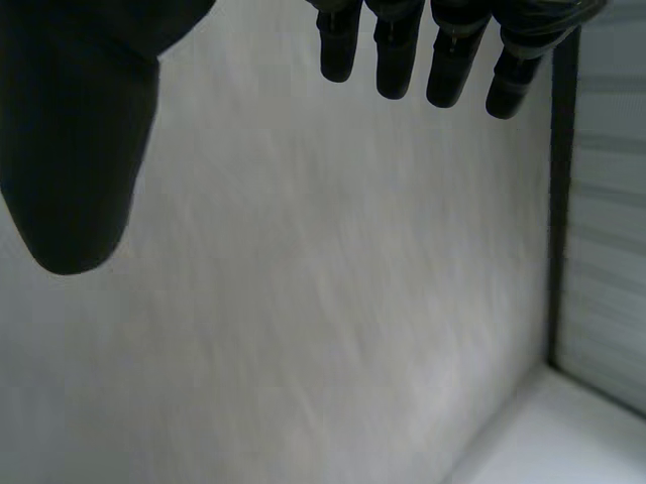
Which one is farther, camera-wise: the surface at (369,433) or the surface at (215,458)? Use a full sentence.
Between the surface at (369,433) and the surface at (215,458), the greater distance from the camera belongs to the surface at (369,433).
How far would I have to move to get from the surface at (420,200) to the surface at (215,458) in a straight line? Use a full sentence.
Measured point to point, the surface at (420,200) and the surface at (215,458) are 0.832 m apart.
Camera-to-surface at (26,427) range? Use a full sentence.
The z-distance from the camera to the surface at (26,427) is 0.664 m.
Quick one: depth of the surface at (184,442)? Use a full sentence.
The z-distance from the camera to the surface at (184,442) is 0.885 m.
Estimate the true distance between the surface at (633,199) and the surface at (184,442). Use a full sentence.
The vector from the surface at (633,199) to the surface at (184,442) has a length of 1.585 m.
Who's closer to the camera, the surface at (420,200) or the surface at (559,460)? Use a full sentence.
Between the surface at (420,200) and the surface at (559,460), the one that comes first in depth is the surface at (420,200).
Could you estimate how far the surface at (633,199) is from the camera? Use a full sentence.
Relative to the camera, the surface at (633,199) sits at a depth of 1.362 m.
